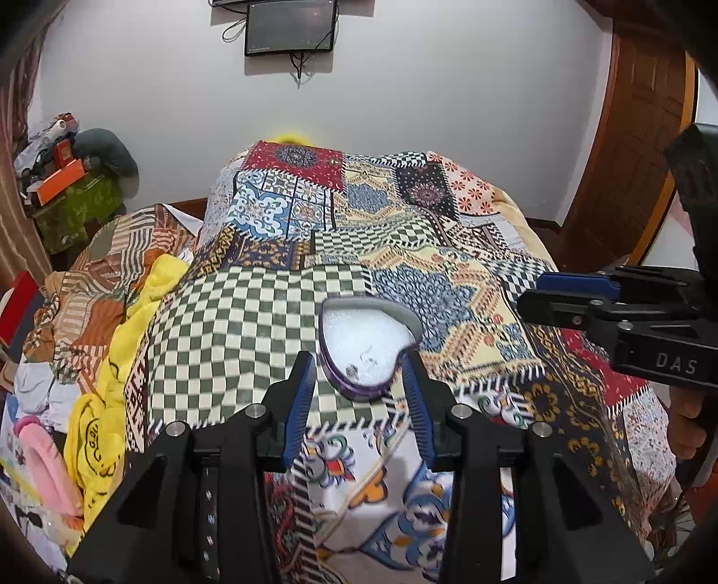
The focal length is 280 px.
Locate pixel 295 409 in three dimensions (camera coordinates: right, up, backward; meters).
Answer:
(-0.021, -0.040, -0.085)

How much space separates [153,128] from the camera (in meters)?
0.939

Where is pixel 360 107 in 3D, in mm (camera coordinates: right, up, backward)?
(2, 897, -1151)

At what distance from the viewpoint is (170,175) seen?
1155mm

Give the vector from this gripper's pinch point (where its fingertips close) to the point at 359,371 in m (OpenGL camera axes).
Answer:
(-0.001, -0.034, -0.096)

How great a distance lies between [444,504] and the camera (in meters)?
0.134

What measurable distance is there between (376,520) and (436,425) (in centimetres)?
13.0

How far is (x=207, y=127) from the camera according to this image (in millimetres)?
1046

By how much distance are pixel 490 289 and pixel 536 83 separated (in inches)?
68.02

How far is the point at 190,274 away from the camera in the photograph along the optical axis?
0.359 meters

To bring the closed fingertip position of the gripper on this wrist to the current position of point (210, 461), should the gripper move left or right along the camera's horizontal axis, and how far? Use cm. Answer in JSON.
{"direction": "left", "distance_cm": 4.4}

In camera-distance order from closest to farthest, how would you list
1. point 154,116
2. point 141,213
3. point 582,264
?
point 141,213 < point 154,116 < point 582,264

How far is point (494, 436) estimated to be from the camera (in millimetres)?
64

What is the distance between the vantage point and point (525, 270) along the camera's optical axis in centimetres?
38.1

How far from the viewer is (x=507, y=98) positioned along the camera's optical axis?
1149 mm

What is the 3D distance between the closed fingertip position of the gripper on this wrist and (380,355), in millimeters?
114

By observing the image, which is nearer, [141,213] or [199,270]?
[199,270]

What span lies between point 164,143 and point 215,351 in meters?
1.441

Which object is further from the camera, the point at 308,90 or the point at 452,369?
the point at 308,90

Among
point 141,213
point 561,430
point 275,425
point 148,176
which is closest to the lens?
point 275,425

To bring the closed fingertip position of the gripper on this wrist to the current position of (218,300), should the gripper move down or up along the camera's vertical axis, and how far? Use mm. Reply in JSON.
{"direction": "up", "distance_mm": 23}

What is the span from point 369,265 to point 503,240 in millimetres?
400

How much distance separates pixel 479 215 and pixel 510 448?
2.220ft

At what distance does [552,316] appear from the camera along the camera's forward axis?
0.119 m

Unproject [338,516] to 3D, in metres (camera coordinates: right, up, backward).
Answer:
(-0.015, -0.158, -0.144)

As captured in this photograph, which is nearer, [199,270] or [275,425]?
[275,425]

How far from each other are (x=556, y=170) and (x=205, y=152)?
228.9 centimetres
